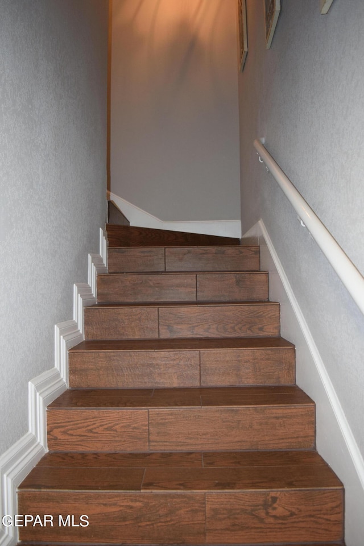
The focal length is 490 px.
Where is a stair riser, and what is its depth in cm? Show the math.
Position in the image: (181, 429)
Edge pixels: (49, 431), (313, 427)
Size in the image = √((313 − 49)² + (431 − 427)²) = 264 px
Physical size ≈ 91.0 cm
Distance from the camera = focal length × physical size / size in the image = 490 × 91.0 / 264 = 168.9 cm
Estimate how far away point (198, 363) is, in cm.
192.1
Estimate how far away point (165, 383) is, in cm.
192.2
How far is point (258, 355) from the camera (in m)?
1.92
